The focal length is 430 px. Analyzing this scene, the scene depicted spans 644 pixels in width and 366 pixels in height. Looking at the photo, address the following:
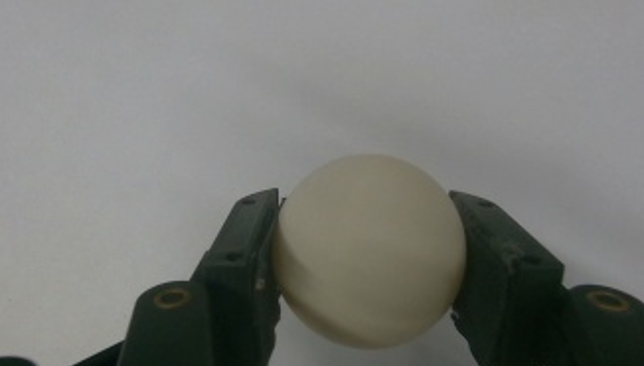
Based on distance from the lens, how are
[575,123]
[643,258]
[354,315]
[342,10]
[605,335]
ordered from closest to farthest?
[605,335], [354,315], [643,258], [575,123], [342,10]

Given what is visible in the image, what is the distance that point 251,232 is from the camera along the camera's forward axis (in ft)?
0.27

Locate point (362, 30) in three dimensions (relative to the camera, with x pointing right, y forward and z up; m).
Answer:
(0.018, 0.197, 0.069)

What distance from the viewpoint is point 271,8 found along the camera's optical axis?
20.8 cm

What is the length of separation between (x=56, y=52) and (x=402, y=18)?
0.545 ft

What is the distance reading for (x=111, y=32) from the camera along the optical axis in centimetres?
21.2

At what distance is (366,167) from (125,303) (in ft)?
0.38

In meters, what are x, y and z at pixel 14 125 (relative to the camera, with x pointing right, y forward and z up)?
(-0.139, 0.194, 0.026)

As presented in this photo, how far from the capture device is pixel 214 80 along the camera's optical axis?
194 mm

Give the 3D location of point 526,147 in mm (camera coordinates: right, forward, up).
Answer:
(79, 167, 14)

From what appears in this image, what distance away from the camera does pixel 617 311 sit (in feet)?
0.21

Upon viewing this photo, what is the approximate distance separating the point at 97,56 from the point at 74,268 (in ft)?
0.34

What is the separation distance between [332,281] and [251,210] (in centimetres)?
2.5

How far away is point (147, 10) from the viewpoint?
8.47 inches

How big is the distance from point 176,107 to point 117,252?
0.218 ft

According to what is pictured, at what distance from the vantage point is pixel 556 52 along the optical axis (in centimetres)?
18.3

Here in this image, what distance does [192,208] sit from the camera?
0.554 ft

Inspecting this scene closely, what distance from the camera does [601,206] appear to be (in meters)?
0.15

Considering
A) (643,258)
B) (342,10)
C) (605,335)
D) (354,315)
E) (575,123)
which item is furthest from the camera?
(342,10)

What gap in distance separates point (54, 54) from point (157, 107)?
0.07 m

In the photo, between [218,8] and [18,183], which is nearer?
[18,183]

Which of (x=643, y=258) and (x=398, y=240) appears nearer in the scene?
(x=398, y=240)

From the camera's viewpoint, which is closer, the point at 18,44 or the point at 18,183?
the point at 18,183
